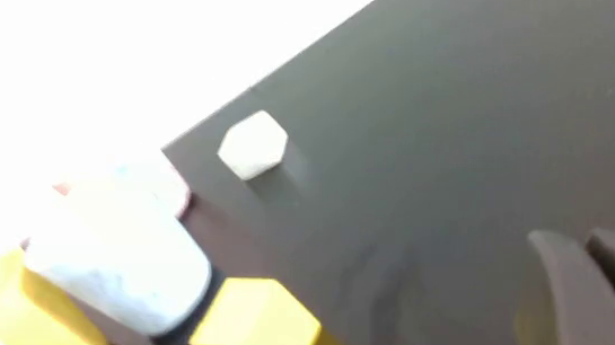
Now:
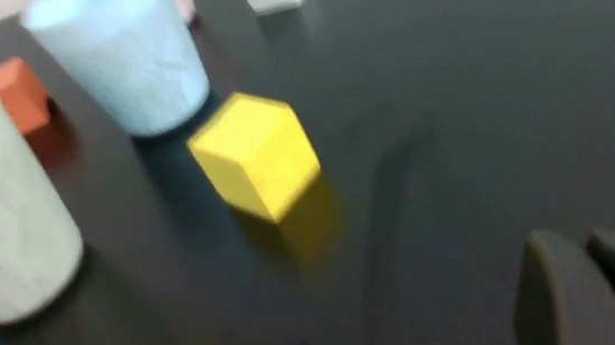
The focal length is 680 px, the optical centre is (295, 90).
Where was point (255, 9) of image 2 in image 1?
[241, 176]
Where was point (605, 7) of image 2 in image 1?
[542, 100]
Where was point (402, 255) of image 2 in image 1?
out of view
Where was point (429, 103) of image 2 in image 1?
[407, 235]
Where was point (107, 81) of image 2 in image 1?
[110, 294]
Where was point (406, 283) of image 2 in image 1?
out of view
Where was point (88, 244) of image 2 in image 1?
out of view
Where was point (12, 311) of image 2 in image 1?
out of view
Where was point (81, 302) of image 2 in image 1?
out of view
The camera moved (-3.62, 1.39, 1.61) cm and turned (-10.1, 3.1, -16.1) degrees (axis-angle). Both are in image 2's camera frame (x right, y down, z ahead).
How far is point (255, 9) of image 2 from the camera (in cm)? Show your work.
In image 1: (241, 176)
Lens distortion: small
Corrected for the turn = (241, 176) rotated by (10.1, -3.1, 16.1) degrees = (199, 34)
Shift in x = 199 - 255 = -56 px
Pixels from centre = 199 - 295 = -96 px
Depth = (focal length * move right - pixels from centre * move ahead) / shift = (680 * (-3.62) - (-96) * 1.61) / (-56) = (-2461.6 - (-154.56)) / (-56) = -2307.04 / (-56) = 41.2 cm
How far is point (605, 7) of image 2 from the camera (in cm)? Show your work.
In image 1: (542, 100)
Lens distortion: small
Corrected for the turn = (542, 100) rotated by (10.1, -3.1, 16.1) degrees = (507, 44)
Shift in x = 507 - 605 = -98 px
Pixels from centre = 507 - 295 = 212 px
Depth = (focal length * move right - pixels from centre * move ahead) / shift = (680 * (-3.62) - 212 * 1.61) / (-98) = (-2461.6 - 341.32) / (-98) = -2802.92 / (-98) = 28.6 cm
